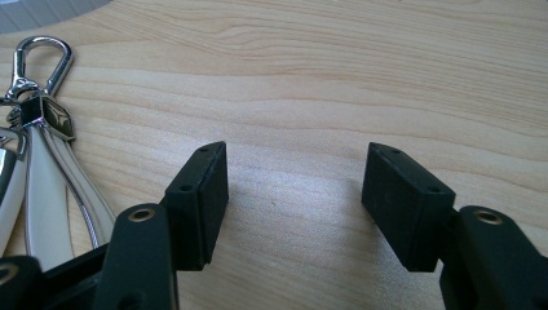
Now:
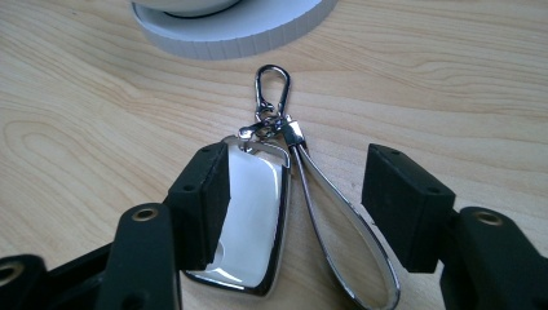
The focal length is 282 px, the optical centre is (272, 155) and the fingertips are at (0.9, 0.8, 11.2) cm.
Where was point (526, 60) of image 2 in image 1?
[324, 21]
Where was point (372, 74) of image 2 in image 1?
[171, 42]
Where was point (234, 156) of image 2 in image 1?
out of view
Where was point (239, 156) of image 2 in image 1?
out of view
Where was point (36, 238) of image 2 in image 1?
out of view
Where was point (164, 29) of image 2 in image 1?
out of view
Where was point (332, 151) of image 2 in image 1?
[108, 130]
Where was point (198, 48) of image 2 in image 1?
out of view
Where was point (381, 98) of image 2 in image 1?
[175, 67]
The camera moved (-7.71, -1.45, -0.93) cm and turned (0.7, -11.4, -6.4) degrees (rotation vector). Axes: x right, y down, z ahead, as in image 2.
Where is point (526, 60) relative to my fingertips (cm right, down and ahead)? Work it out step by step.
Match in image 1: (324, 21)
Lens distortion: small
Corrected for the turn = (324, 21) rotated by (-0.7, 11.4, 6.4) degrees = (400, 27)
Parallax in x = 400 - 526 = -126 px
Pixels from centre = 400 - 272 = 128 px
Depth = (focal length * move right - pixels from centre * move ahead) / parallax = (282 * (-7.71) - 128 * (-0.93)) / (-126) = (-2174.22 - (-119.04)) / (-126) = -2055.18 / (-126) = 16.3 cm
Right of the camera ~ 14.8 cm
Down from the camera ~ -5.6 cm
From the fingertips = (right, down, depth) - fingertips = (14.8, -5.6, 16.3) - (0.9, 0.8, 11.2) = (13.9, -6.4, 5.1) cm
Would the fingertips close on that exact spot? no
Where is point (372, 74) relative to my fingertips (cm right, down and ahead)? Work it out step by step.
Match in image 1: (171, 42)
Lens distortion: small
Corrected for the turn = (171, 42) rotated by (-0.7, 11.4, 6.4) degrees = (243, 44)
Parallax in x = 243 - 372 = -129 px
Pixels from centre = 243 - 272 = -29 px
Depth = (focal length * move right - pixels from centre * move ahead) / parallax = (282 * (-7.71) - (-29) * (-0.93)) / (-129) = (-2174.22 - 26.97) / (-129) = -2201.19 / (-129) = 17.1 cm
Right of the camera = (x - centre x) * depth / focal length = (372 - 272) * 17.1 / 282 = 6.1 cm
Down from the camera = (y - centre y) * depth / focal length = (74 - 155) * 17.1 / 282 = -4.9 cm
From the fingertips = (right, down, depth) - fingertips = (6.1, -4.9, 17.1) - (0.9, 0.8, 11.2) = (5.2, -5.7, 5.9) cm
Would the fingertips close on that exact spot? no
